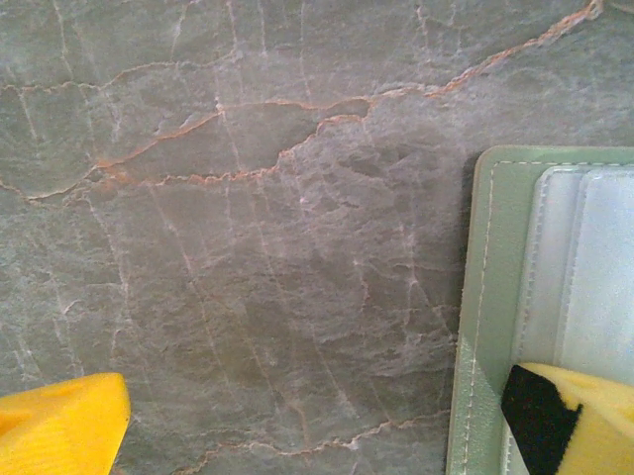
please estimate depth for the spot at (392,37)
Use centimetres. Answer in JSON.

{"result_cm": 9.0}

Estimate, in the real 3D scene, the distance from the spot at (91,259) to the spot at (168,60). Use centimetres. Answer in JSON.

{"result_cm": 5.8}

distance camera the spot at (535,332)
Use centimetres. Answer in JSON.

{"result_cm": 9.1}

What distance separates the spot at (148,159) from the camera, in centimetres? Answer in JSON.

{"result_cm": 10.3}

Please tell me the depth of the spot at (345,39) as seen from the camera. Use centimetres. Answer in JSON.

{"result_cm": 9.1}

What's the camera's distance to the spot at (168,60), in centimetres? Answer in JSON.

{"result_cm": 9.8}

